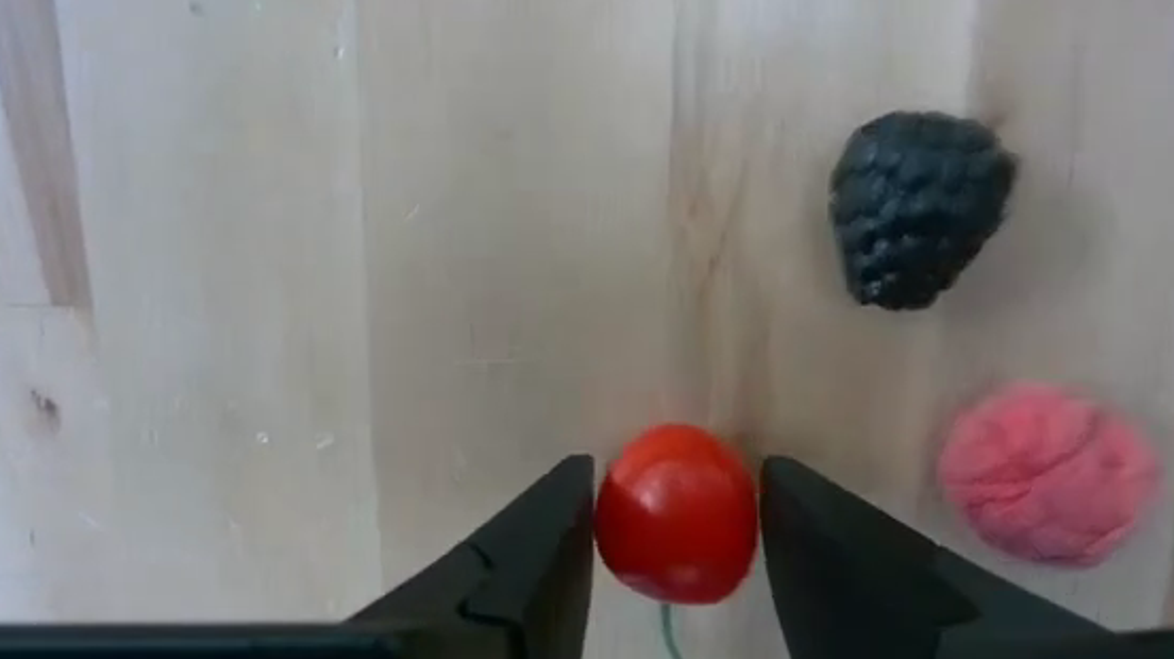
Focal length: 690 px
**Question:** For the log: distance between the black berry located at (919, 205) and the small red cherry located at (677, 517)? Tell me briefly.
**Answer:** roughly 5.2 centimeters

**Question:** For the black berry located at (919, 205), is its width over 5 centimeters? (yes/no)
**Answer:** No

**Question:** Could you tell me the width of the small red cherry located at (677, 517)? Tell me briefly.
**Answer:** I'd say 2.5 centimeters.

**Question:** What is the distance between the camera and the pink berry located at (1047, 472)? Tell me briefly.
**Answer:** Approximately 9.2 centimeters.

